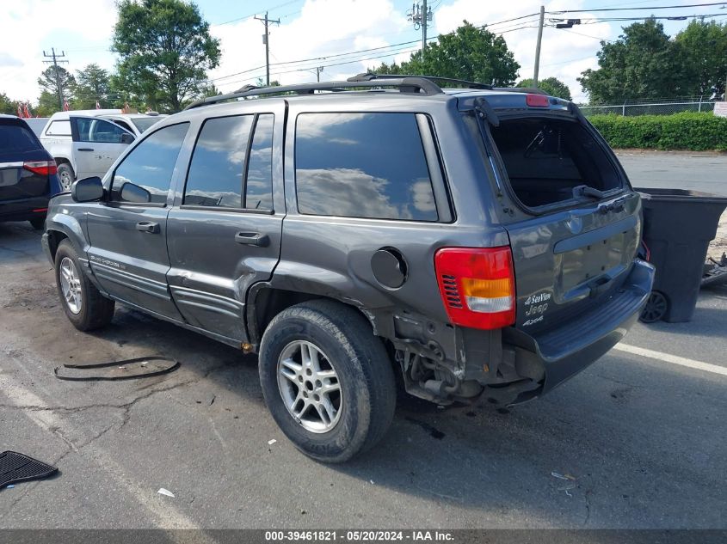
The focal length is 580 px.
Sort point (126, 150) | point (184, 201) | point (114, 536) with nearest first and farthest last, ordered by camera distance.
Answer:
1. point (114, 536)
2. point (184, 201)
3. point (126, 150)

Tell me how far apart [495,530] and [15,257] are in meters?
7.99

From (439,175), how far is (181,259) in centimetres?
194

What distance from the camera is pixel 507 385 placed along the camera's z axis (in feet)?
8.93

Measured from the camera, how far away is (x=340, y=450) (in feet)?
9.86

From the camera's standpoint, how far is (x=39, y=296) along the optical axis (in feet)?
20.6

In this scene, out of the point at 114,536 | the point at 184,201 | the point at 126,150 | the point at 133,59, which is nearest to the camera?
the point at 114,536

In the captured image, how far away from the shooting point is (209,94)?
31.4m

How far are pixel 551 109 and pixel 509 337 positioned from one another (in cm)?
143

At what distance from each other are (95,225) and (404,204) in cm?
293

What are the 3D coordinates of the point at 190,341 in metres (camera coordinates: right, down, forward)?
(-1.45, 0.59, 4.89)

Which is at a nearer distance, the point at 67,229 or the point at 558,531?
the point at 558,531

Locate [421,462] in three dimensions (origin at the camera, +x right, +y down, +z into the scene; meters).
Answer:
(0.31, 1.03, 3.12)

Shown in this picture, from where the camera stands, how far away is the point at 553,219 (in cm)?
273

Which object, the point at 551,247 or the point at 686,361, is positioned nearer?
the point at 551,247

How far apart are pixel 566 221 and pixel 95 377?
3.39m

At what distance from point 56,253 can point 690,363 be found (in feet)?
17.5

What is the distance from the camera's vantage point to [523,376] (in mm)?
2605

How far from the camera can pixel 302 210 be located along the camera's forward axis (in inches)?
121

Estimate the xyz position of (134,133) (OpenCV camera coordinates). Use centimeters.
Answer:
(-466, -282, 1183)

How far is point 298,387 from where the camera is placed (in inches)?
125

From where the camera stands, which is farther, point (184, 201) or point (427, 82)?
point (184, 201)

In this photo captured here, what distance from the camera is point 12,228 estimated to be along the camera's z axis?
1047 centimetres
